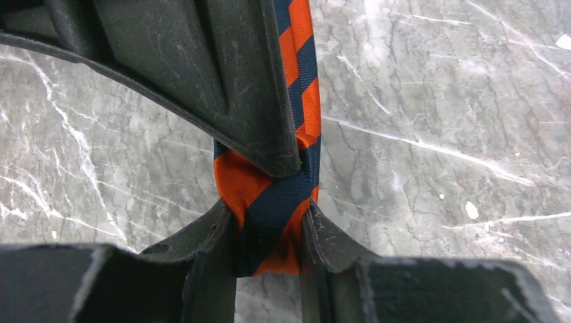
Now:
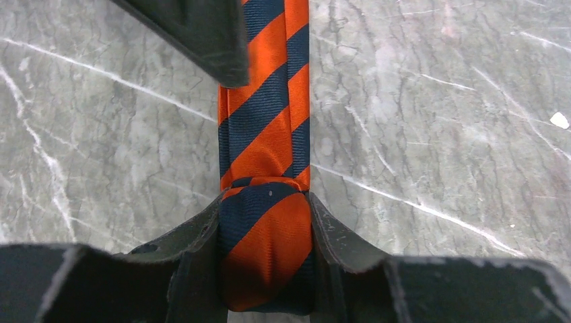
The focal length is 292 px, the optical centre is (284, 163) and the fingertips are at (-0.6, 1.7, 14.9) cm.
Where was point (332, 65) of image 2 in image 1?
[322, 18]
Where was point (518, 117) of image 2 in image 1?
[519, 45]
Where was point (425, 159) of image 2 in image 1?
[421, 97]
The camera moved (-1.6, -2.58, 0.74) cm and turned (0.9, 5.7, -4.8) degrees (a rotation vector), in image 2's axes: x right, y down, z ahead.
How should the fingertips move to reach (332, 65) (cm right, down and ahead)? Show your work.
In image 1: (322, 18)
Lens distortion: small
Without the rotation = (322, 18) rotated by (-0.9, -5.7, 4.8) degrees = (304, 27)
Parallax in y = 27 - 65 = -38 px
Pixels from centre = 27 - 163 = -136 px
Depth = (focal length × move down - pixels from centre × move ahead) / parallax = (292 × (-2.58) - (-136) × 0.74) / (-38) = (-753.36 - (-100.64)) / (-38) = -652.72 / (-38) = 17.2 cm
Right of the camera = (x - centre x) × depth / focal length = (332 - 284) × 17.2 / 292 = 2.8 cm
Down from the camera = (y - centre y) × depth / focal length = (65 - 163) × 17.2 / 292 = -5.8 cm
From the fingertips = (right, down, depth) - fingertips = (2.8, -5.8, 17.2) - (-0.6, 1.7, 14.9) = (3.4, -7.5, 2.3) cm
Between the fingers? no
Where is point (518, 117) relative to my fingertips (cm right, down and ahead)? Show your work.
In image 1: (519, 45)
Lens distortion: small
Without the rotation = (519, 45) rotated by (-0.9, -5.7, 4.8) degrees = (481, 76)
Parallax in y = 76 - 117 = -41 px
Pixels from centre = 76 - 163 = -87 px
Depth = (focal length × move down - pixels from centre × move ahead) / parallax = (292 × (-2.58) - (-87) × 0.74) / (-41) = (-753.36 - (-64.38)) / (-41) = -688.98 / (-41) = 16.8 cm
Right of the camera ≈ 13.7 cm
Down from the camera ≈ -2.7 cm
From the fingertips = (right, down, depth) - fingertips = (13.7, -2.7, 16.8) - (-0.6, 1.7, 14.9) = (14.3, -4.4, 1.9) cm
Between the fingers? no
